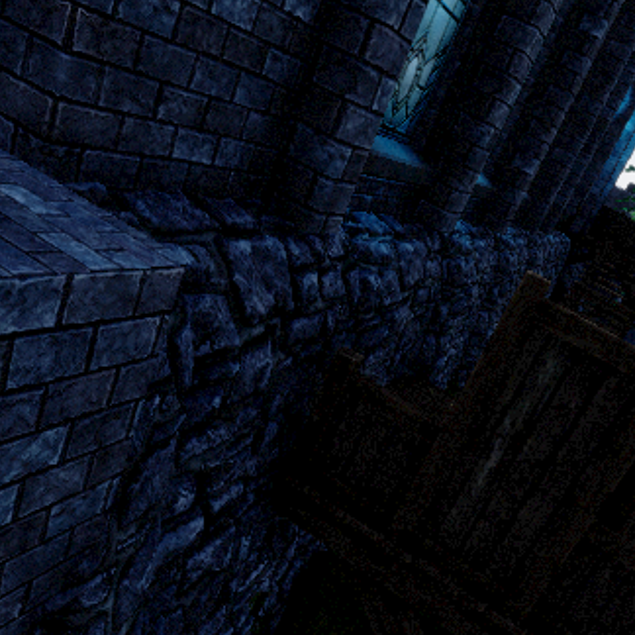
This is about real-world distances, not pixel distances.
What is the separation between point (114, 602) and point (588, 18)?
9.29m

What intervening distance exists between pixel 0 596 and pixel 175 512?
138 cm

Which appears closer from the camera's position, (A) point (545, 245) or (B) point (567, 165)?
(B) point (567, 165)

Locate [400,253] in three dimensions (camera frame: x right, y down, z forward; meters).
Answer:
(0.85, -0.59, 6.26)

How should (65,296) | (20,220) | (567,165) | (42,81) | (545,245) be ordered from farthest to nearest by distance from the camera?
(545,245) → (567,165) → (42,81) → (20,220) → (65,296)

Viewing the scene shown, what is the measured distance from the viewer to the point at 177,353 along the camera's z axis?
2999 mm

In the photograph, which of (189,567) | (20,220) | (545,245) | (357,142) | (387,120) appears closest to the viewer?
(20,220)

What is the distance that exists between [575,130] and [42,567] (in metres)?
11.9

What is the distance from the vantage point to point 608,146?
15933 millimetres

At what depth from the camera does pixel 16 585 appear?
2.39 metres

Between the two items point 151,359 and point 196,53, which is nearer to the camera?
point 151,359

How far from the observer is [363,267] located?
560cm

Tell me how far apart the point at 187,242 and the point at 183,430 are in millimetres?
1012

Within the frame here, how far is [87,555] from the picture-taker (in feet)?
8.86

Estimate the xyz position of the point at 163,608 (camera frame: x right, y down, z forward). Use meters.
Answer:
(-0.96, 1.86, 3.91)

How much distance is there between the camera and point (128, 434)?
99.5 inches

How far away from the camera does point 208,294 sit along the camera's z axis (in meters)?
3.49

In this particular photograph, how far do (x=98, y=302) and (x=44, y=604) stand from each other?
141 centimetres

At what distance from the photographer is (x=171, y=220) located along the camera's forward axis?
349 cm

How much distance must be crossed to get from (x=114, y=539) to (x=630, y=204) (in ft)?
173

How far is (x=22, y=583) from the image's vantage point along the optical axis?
2.41 metres

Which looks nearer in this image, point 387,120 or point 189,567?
point 189,567

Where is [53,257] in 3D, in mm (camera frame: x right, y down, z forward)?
(-745, -154, 1958)
